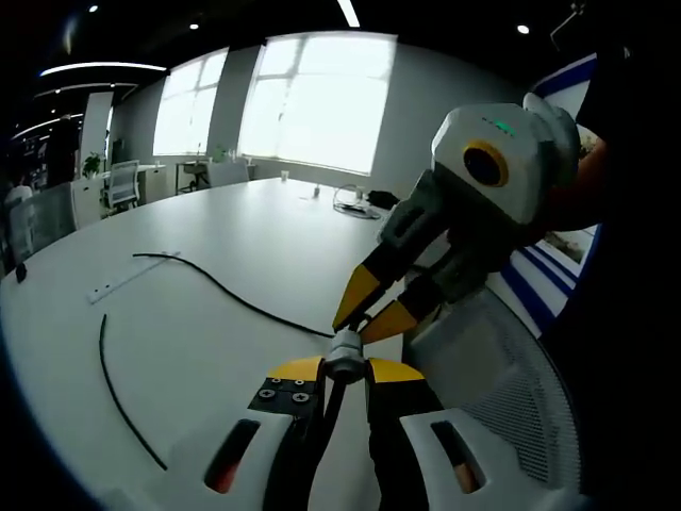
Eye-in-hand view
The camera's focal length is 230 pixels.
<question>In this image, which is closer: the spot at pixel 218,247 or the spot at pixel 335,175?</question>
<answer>The spot at pixel 218,247 is in front.</answer>
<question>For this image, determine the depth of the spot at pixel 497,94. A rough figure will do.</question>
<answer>I'd say 160 cm.</answer>
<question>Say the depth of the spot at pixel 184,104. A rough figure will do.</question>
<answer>Around 253 cm.</answer>
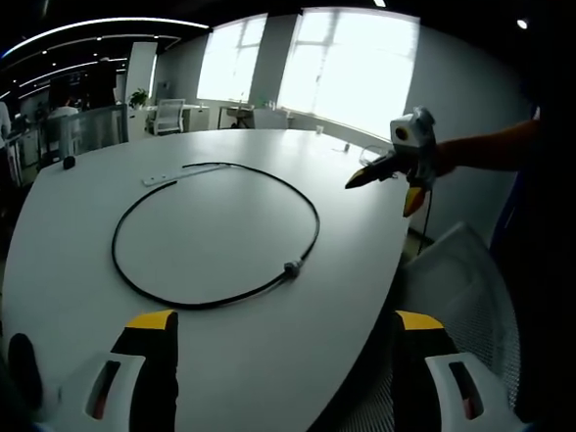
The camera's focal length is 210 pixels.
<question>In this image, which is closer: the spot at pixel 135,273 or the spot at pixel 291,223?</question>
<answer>The spot at pixel 135,273 is in front.</answer>
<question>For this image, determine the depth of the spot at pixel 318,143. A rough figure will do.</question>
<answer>I'd say 146 cm.</answer>
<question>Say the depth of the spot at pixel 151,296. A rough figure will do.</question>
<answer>Around 21 cm.</answer>
